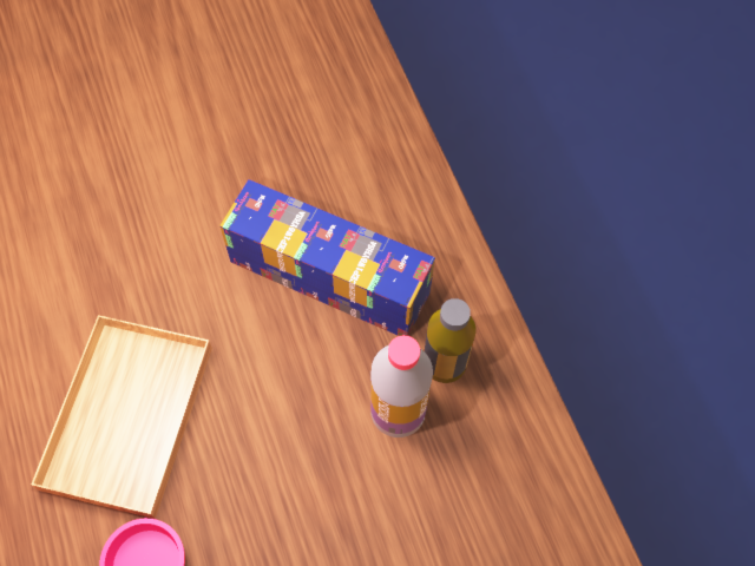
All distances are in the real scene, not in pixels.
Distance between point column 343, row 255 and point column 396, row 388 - 7.4 inches
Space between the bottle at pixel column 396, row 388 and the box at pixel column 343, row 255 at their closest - 2.2 inches
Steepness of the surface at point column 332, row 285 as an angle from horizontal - 90 deg
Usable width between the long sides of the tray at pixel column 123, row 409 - 5.1 inches
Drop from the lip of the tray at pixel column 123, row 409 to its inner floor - 1.0 inches
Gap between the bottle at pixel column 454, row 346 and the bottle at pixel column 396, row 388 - 0.9 inches
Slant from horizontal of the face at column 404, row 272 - 0 deg
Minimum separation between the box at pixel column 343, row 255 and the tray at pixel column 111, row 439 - 4.2 inches
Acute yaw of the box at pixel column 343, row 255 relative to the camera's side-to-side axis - 25 deg
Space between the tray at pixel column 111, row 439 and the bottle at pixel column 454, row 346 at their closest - 9.6 inches
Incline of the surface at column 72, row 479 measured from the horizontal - 0 deg
